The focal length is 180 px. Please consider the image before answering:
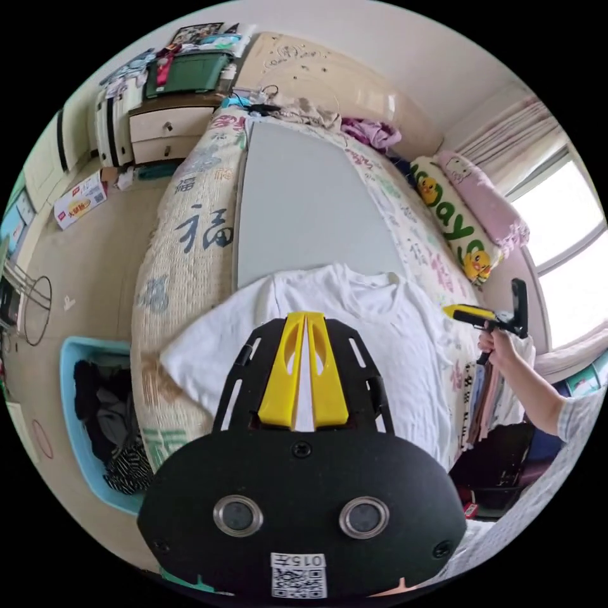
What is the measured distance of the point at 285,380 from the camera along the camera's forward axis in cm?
7.4

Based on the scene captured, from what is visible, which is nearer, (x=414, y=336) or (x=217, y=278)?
(x=217, y=278)

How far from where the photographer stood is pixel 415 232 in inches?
24.49

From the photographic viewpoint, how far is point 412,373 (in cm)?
33.5

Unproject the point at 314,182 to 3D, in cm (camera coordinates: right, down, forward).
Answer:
(2.4, -34.7, 41.4)

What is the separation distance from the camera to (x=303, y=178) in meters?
0.400

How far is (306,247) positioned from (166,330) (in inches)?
10.73

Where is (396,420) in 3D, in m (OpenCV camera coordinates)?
(0.175, 0.214, 0.279)

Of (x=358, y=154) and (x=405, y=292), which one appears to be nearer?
(x=405, y=292)

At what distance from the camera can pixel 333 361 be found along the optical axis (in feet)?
0.273

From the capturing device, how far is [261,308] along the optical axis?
24.7 centimetres

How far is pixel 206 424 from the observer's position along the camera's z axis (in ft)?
0.602

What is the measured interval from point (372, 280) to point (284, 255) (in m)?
0.198

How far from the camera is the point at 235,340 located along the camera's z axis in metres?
0.223

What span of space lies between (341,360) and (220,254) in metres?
0.268

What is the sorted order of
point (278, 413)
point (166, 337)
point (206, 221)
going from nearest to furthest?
1. point (278, 413)
2. point (166, 337)
3. point (206, 221)

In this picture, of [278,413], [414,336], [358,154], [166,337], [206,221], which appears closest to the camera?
[278,413]

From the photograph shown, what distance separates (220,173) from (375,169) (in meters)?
0.832

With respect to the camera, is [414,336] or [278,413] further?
[414,336]

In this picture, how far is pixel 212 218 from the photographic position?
0.280 metres

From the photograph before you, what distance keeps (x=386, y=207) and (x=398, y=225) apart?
9.5 cm

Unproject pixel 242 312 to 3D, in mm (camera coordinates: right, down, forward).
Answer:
(-87, 4, 236)

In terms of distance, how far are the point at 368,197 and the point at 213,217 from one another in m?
0.498
